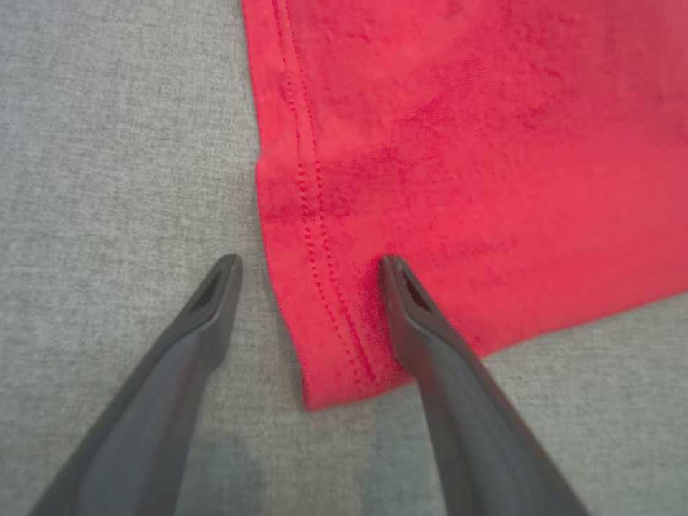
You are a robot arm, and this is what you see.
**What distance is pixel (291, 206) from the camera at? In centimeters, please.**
Roughly 9.6 cm

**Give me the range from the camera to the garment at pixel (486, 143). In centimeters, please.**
Roughly 12.5 cm

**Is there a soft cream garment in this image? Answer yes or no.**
No

